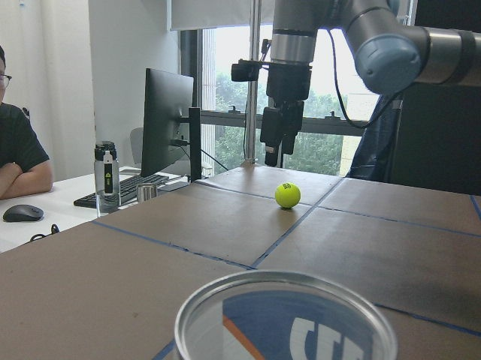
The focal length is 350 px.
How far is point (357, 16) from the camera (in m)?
0.474
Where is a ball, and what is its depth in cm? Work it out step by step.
Pixel: (288, 193)
Endpoints: (287, 182), (287, 208)
Span in the image = 208 − 182 = 26 px
Actual span ≈ 6.6 cm
Distance from the camera = focal length × actual span ÷ span in the image = 350 × 6.6 ÷ 26 = 88.8 cm
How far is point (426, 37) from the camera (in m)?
0.456
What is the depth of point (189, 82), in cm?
131.2
